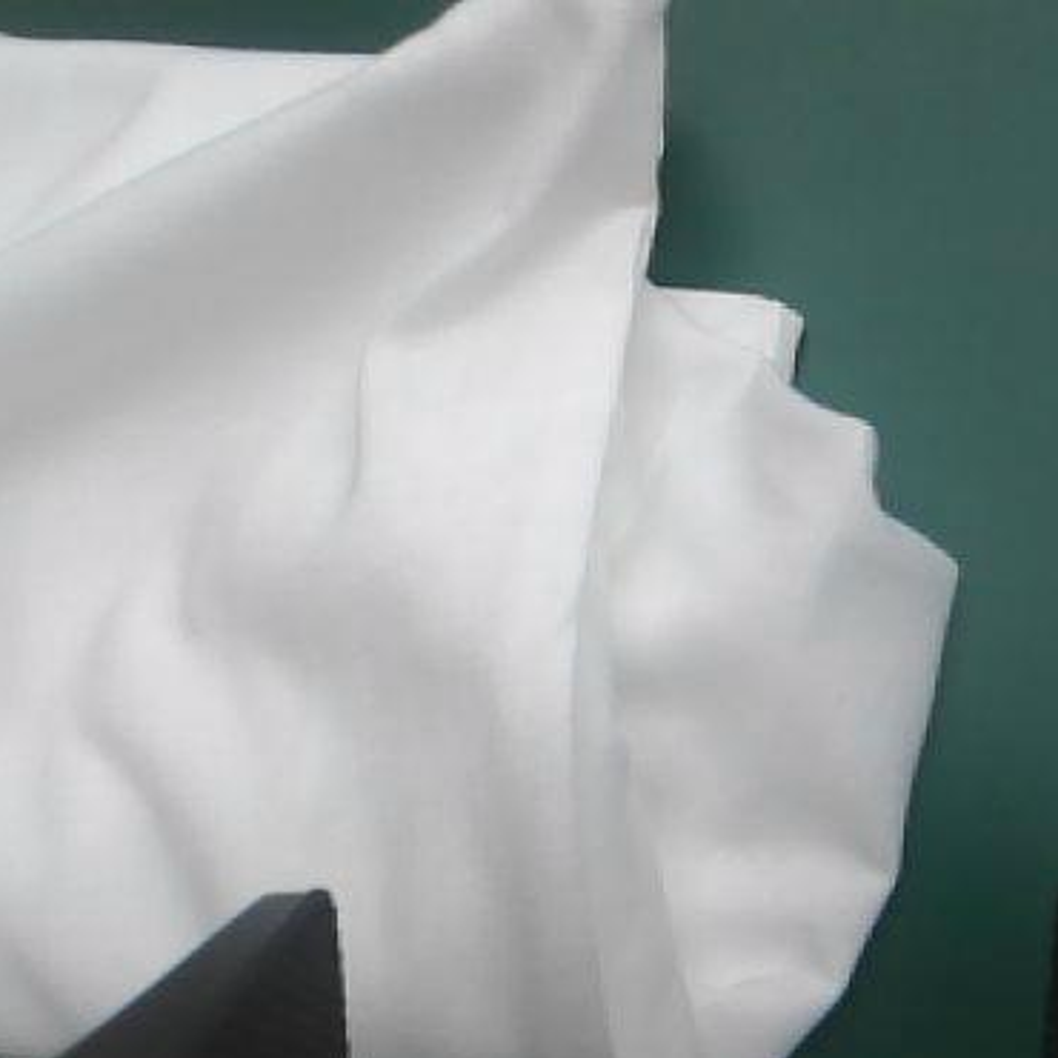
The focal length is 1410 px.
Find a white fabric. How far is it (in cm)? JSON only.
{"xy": [78, 687], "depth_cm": 21.7}
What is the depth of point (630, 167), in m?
0.22
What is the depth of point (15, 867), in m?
0.22
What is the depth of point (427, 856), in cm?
19.9
